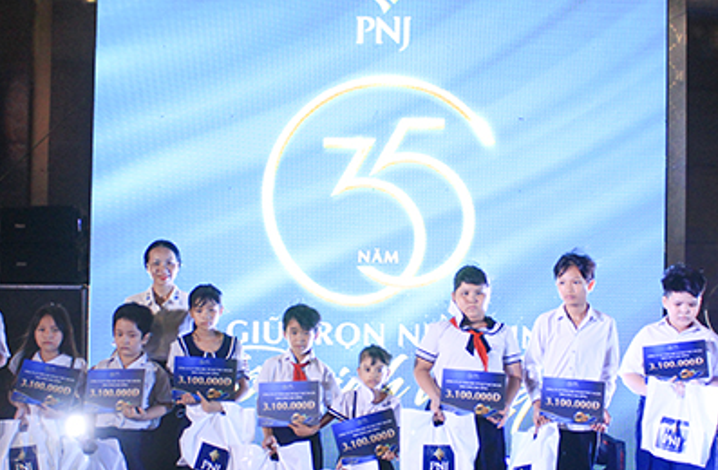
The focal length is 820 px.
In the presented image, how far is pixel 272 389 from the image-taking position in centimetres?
379

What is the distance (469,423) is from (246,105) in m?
3.33

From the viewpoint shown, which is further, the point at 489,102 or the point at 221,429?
the point at 489,102

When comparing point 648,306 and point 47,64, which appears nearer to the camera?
point 648,306

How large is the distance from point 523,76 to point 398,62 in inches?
36.7

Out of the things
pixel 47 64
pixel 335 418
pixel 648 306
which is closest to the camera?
pixel 335 418

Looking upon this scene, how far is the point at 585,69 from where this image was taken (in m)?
6.06

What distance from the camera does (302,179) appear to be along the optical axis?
20.1 feet

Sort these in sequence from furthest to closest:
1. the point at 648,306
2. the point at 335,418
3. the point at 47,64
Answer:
the point at 47,64, the point at 648,306, the point at 335,418

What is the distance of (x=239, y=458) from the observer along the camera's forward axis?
392 centimetres

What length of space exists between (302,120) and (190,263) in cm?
135

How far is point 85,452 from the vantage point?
12.7 feet

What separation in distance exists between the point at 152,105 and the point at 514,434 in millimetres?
3805

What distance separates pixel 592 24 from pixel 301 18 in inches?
85.2

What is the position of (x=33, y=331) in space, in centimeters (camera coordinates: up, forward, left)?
(-47, 405, 158)

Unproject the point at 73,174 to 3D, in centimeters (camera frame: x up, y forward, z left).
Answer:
(53, 738, 251)

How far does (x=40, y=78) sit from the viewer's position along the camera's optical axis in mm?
7480

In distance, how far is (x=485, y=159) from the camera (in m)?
6.06

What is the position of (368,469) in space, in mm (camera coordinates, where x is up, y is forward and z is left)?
(-1096, 3819, -43)

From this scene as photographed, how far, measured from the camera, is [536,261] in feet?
19.6

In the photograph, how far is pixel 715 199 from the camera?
7423 mm

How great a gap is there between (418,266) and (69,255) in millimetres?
2639

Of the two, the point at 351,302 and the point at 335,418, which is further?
the point at 351,302
